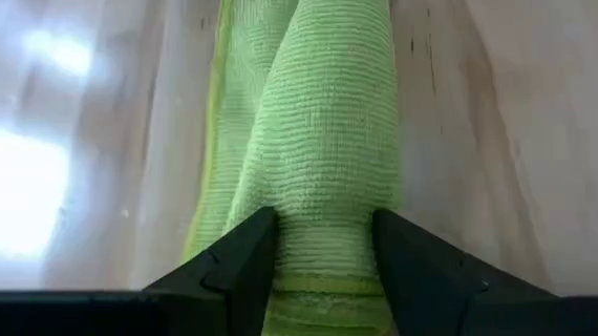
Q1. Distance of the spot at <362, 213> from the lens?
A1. Approximately 10 centimeters

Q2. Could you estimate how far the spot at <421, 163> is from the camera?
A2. Approximately 11 centimeters

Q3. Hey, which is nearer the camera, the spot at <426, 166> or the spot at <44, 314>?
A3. The spot at <44, 314>

